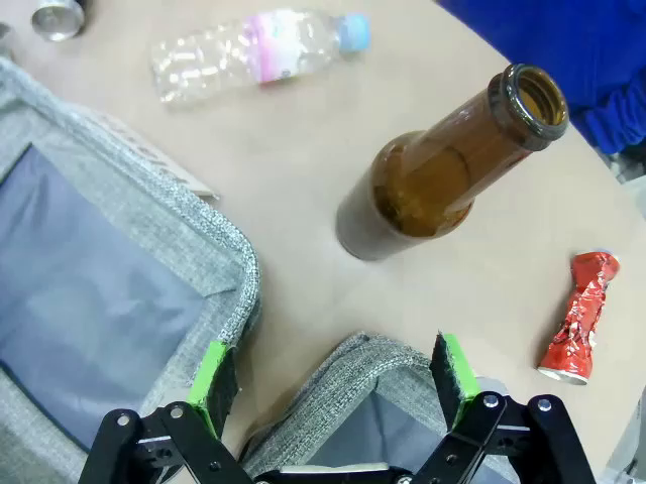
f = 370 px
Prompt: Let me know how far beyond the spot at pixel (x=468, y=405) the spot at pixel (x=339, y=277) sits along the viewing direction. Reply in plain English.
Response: Just about 0.175 m.

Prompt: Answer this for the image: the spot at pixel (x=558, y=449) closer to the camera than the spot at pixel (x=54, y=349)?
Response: yes

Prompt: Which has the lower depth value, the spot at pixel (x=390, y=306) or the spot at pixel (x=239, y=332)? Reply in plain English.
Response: The spot at pixel (x=239, y=332) is the nearer one.

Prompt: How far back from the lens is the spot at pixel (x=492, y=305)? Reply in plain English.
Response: 0.287 m from the camera.

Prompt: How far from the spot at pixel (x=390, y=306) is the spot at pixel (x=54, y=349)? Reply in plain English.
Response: About 0.267 m, straight-line.

